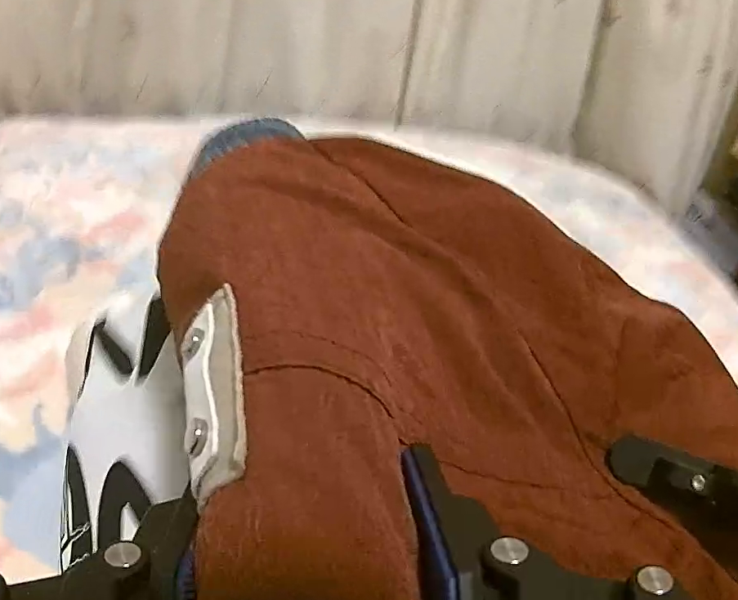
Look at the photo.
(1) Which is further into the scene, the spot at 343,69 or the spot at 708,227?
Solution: spot at 708,227
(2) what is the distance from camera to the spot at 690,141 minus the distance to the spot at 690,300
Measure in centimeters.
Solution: 39.0
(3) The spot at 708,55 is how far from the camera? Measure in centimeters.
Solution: 112.3
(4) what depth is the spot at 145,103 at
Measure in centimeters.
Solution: 100.7
